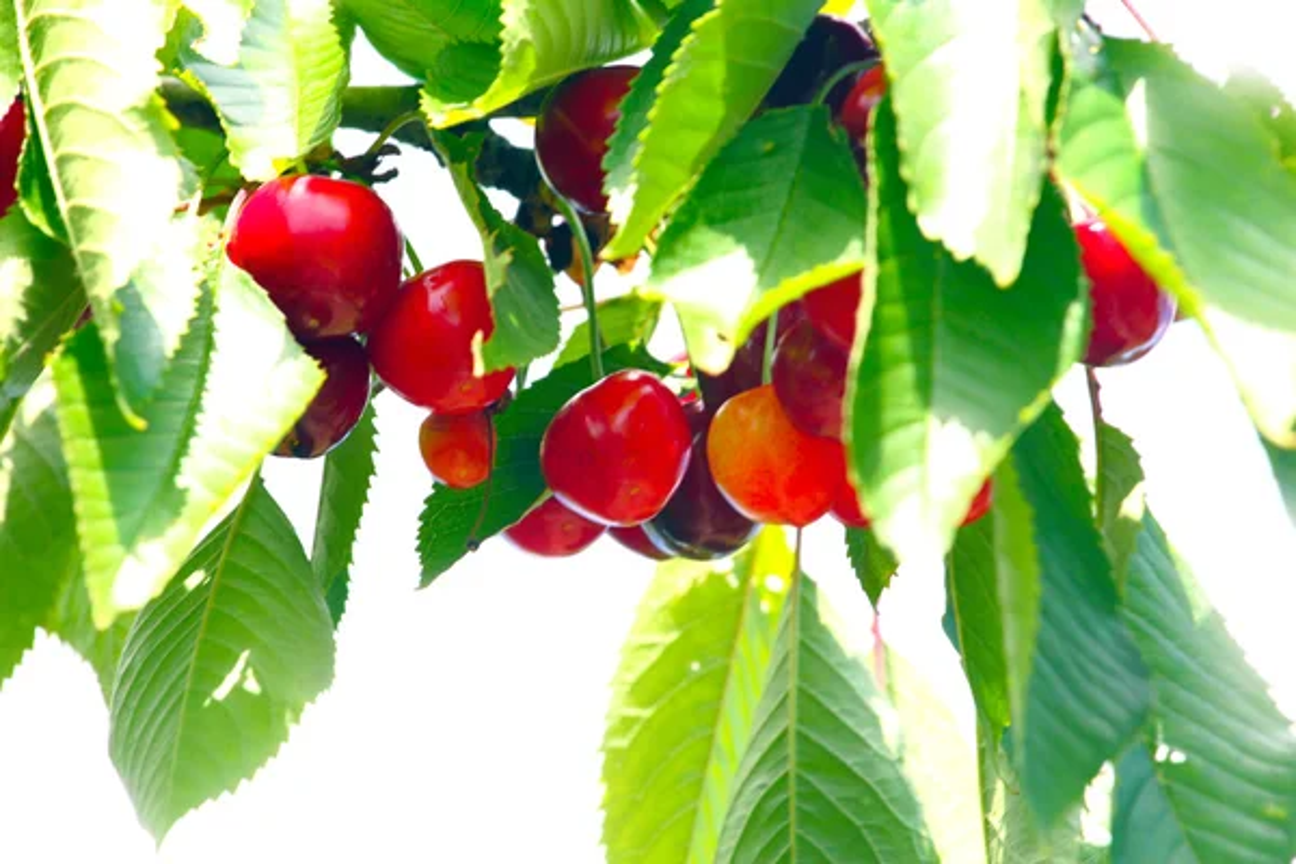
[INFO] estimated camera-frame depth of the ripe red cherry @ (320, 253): 37.4 cm
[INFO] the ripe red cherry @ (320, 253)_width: 2.3 cm
